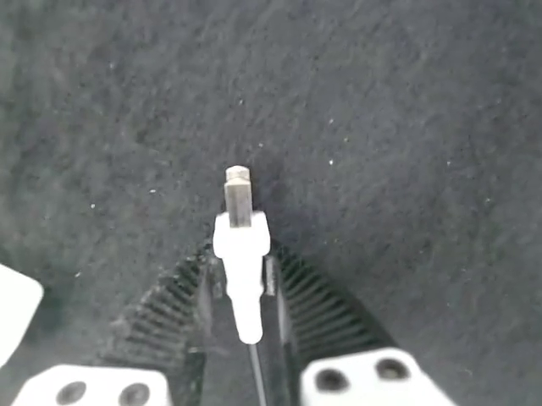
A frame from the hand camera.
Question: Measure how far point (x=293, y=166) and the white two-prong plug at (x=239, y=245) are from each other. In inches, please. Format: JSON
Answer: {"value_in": 1.1}

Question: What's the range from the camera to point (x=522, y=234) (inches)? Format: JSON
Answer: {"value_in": 5.1}

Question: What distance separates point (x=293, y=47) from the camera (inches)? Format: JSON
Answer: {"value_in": 4.0}

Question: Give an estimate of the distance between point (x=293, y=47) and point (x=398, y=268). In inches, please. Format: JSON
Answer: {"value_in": 3.0}

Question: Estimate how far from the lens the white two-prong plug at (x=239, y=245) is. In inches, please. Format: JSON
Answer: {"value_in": 4.4}

